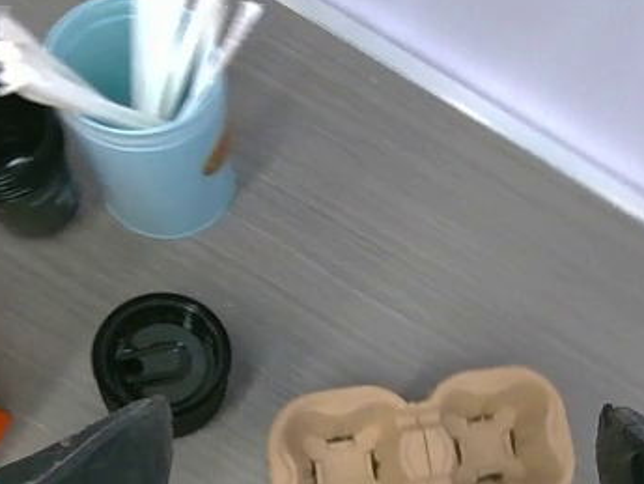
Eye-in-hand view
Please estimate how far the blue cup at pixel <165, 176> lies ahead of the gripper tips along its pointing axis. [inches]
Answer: ~12.6 inches.
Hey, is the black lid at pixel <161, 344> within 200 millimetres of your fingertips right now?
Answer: No.
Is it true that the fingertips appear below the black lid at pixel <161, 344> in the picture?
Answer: Yes.
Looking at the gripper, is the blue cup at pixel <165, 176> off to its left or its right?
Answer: Left.
